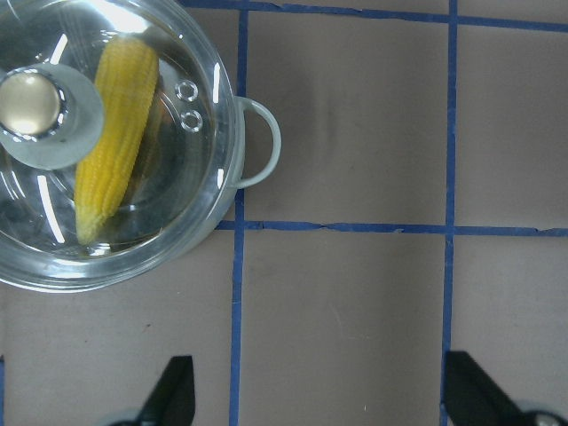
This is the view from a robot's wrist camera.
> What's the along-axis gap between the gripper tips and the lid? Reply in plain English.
To be level with the lid, the gripper must still advance 20.0 centimetres.
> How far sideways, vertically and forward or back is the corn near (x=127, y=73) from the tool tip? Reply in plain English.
Using the gripper's own axes, the move from the fingertips to the corn near (x=127, y=73) is 14.6 centimetres left, 15.8 centimetres up and 20.1 centimetres forward.
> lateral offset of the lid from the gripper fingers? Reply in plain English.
The off-center distance of the lid from the gripper centerline is 15.4 centimetres left.
